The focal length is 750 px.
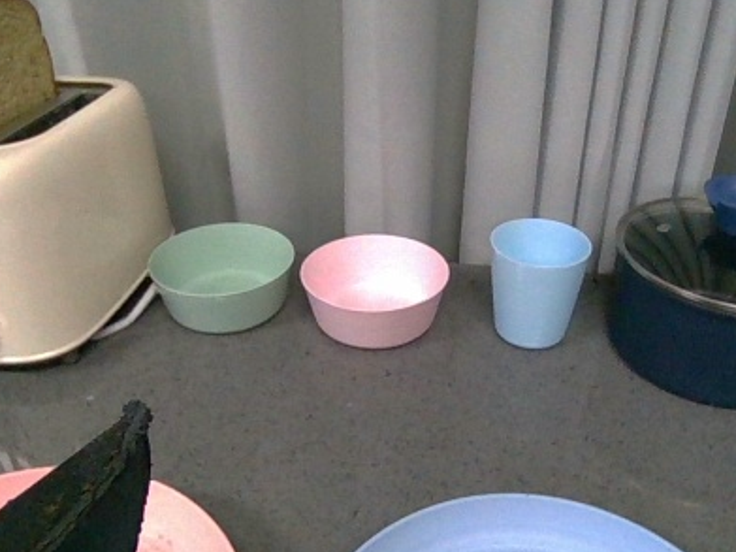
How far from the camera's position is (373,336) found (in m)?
0.566

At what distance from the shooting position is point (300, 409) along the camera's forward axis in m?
0.521

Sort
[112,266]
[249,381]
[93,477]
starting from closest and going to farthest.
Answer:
[93,477], [249,381], [112,266]

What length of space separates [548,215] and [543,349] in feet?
0.422

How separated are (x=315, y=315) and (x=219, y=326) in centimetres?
7.5

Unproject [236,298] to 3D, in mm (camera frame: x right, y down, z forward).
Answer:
(-100, 17, 578)

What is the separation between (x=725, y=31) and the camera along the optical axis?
53.9cm

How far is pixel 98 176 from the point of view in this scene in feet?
1.862

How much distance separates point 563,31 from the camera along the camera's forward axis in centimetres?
55.3

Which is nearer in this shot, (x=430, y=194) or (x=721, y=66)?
(x=721, y=66)

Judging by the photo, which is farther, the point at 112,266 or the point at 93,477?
the point at 112,266

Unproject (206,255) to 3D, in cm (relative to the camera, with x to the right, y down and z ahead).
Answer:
(-14.2, -1.8, 66.3)

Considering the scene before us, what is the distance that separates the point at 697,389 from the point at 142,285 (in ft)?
1.475

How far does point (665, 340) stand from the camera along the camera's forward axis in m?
0.516

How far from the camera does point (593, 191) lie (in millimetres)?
619

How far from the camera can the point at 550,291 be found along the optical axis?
544 millimetres

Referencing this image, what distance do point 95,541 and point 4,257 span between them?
47.0 centimetres

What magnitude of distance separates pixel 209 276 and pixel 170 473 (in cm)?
22.6

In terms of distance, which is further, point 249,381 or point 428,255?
point 428,255

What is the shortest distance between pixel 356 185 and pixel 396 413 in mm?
234

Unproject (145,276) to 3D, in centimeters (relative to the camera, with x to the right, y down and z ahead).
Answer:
(-19.0, 0.0, 64.7)

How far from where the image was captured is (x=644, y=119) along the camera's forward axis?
0.586m

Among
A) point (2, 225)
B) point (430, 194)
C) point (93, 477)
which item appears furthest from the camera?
point (430, 194)
